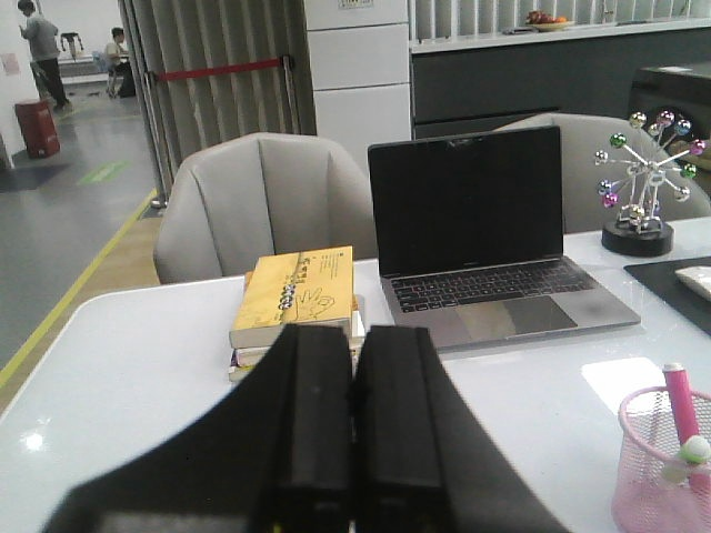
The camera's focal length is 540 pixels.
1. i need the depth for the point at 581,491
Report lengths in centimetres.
The point at 581,491 sits about 46.9 cm away.
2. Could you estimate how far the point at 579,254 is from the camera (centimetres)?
Somewhere near 89.5 cm.
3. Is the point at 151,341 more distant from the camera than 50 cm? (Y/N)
Y
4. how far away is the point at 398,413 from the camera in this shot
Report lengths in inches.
Looks like 3.3 in.
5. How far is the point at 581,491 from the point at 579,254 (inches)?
Somewhere around 19.6 in.
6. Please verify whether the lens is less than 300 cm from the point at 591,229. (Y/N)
Y
